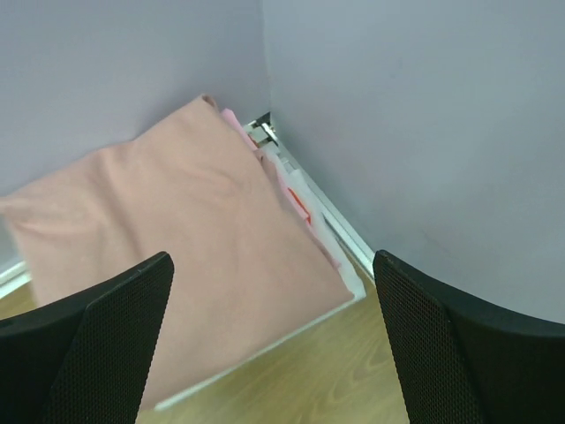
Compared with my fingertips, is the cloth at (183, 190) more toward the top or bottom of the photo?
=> Top.
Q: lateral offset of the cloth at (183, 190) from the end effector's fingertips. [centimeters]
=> Left: 9.2 cm.
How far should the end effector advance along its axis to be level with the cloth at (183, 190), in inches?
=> 6.1 in.
